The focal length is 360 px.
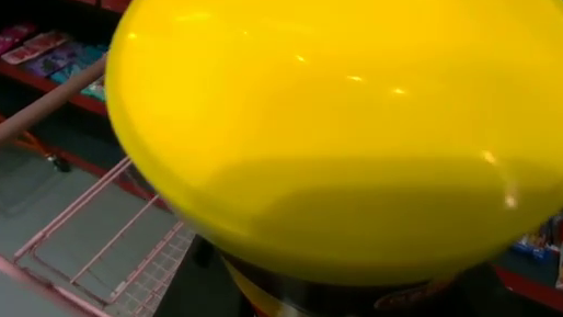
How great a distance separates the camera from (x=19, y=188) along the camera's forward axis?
1.711 meters

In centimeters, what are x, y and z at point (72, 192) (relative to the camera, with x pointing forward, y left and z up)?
(165.1, 94.6, -15.6)

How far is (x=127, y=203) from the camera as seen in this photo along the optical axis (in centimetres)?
156.4

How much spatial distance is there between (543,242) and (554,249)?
2.8 centimetres

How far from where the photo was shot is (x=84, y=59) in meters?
1.266

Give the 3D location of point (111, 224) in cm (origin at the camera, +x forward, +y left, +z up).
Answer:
(151.4, 71.1, -27.7)

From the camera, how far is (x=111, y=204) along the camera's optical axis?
1578 mm

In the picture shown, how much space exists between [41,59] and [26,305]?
92.1 cm

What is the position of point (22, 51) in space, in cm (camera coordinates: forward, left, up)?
(133.8, 93.5, 38.7)

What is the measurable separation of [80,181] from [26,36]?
25.22 inches

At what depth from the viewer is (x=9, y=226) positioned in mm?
1599

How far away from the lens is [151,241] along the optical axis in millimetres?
1399

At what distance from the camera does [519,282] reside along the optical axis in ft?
2.437

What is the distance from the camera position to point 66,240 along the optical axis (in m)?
1.505

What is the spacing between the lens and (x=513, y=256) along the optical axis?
75.5 centimetres
